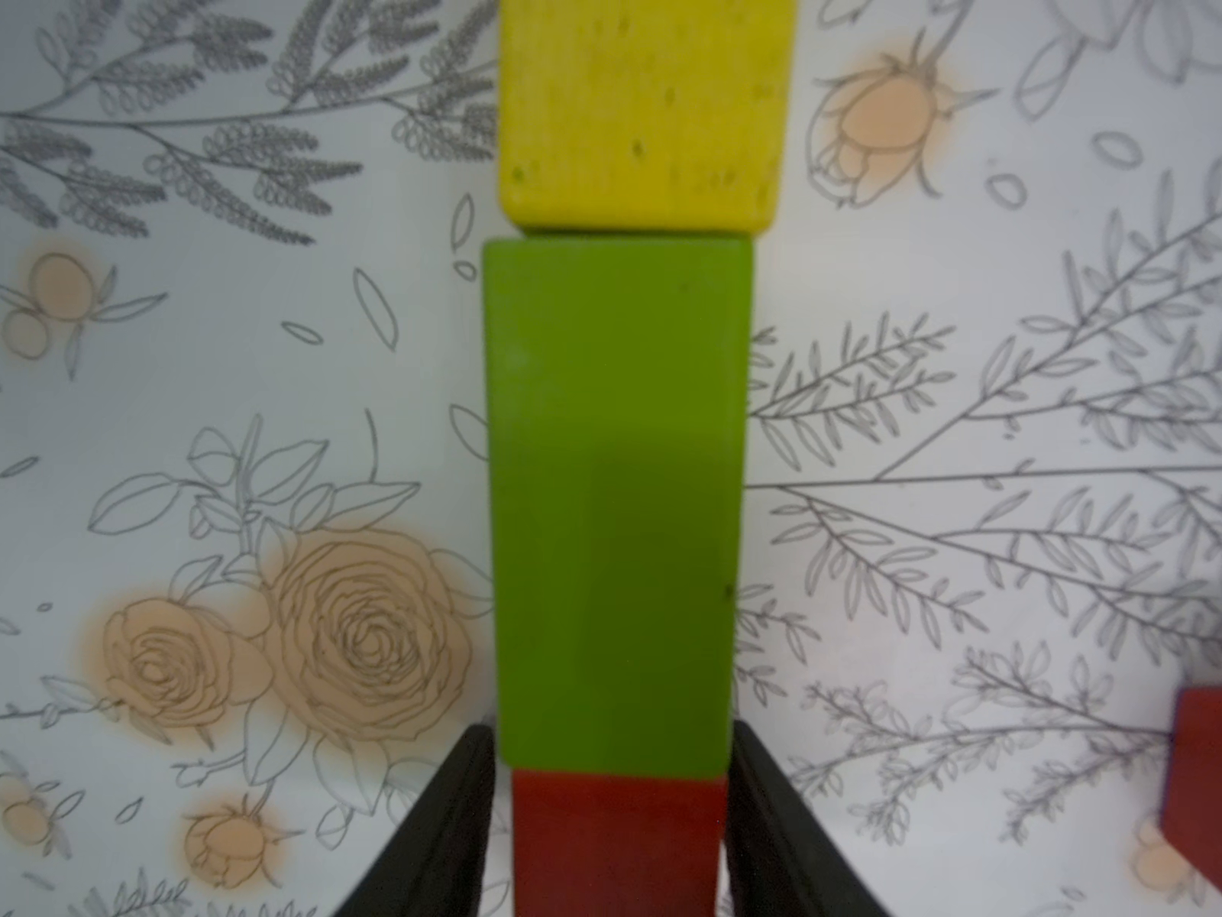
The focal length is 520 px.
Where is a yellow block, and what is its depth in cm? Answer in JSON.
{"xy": [640, 110], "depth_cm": 5.2}
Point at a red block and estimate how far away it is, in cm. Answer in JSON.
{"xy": [616, 843], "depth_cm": 7.4}
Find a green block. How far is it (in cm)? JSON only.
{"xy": [616, 507], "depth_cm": 6.0}
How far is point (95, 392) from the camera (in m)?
0.092
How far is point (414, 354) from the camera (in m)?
0.087
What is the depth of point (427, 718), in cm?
10.0
